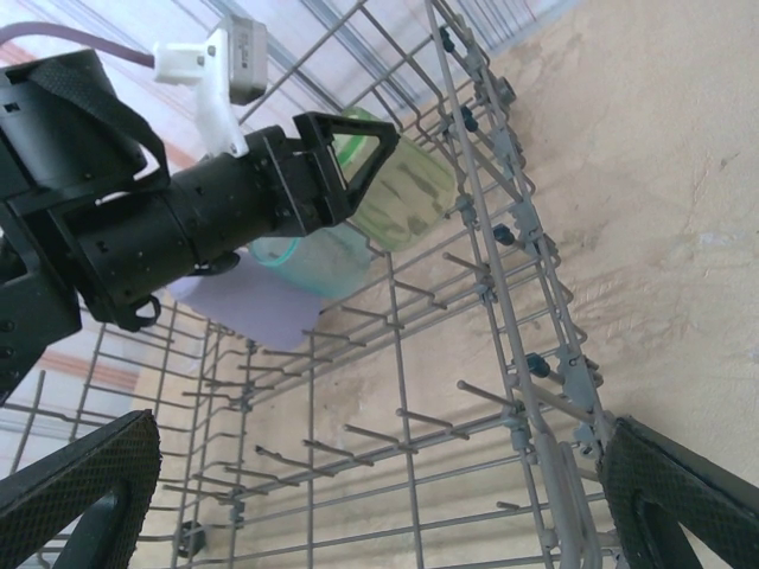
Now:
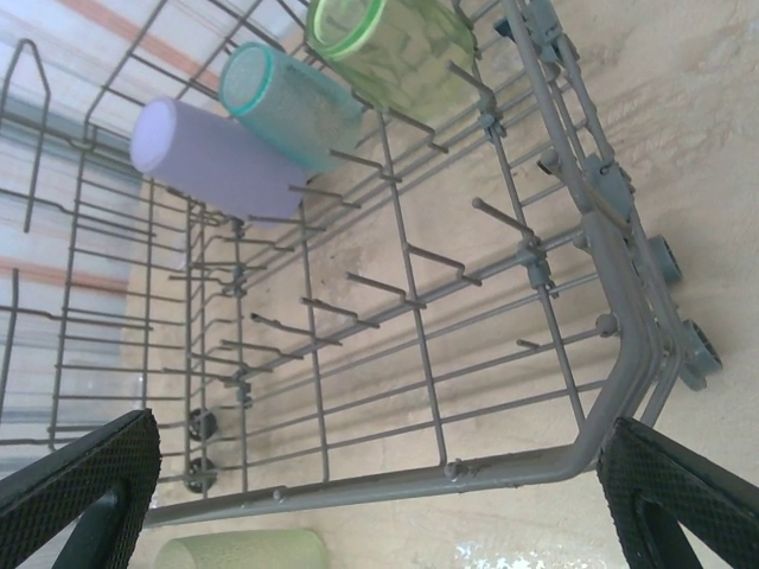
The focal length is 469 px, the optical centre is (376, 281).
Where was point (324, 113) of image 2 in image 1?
[340, 263]
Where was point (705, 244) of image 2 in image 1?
[670, 425]
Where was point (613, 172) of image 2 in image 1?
[580, 364]
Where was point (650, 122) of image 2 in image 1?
[622, 305]
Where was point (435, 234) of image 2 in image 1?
[432, 378]
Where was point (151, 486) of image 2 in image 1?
on the gripper
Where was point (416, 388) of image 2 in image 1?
[404, 532]
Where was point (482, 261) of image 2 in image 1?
[472, 412]
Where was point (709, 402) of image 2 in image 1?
out of view
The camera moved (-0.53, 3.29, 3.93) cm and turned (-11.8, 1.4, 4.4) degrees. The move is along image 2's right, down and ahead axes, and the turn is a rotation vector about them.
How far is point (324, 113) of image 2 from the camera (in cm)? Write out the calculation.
Match in image 1: (340, 263)
Lens distortion: small
Corrected for the turn = (340, 263) rotated by (11.8, -1.4, -4.4) degrees = (322, 167)
Shift in y = 167 - 113 = 54 px
Pixels from centre = 167 - 281 = -114 px
Depth = (focal length * move down - pixels from centre * move ahead) / shift = (469 * 3.29 - (-114) * 3.93) / 54 = (1543.01 - (-448.02)) / 54 = 1991.03 / 54 = 36.9 cm
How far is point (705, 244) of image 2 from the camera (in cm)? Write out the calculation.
Match in image 1: (670, 425)
Lens distortion: small
Corrected for the turn = (670, 425) rotated by (11.8, -1.4, -4.4) degrees = (650, 302)
Shift in y = 302 - 244 = 58 px
Pixels from centre = 302 - 281 = 21 px
Depth = (focal length * move down - pixels from centre * move ahead) / shift = (469 * 3.29 - 21 * 3.93) / 58 = (1543.01 - 82.53) / 58 = 1460.48 / 58 = 25.2 cm
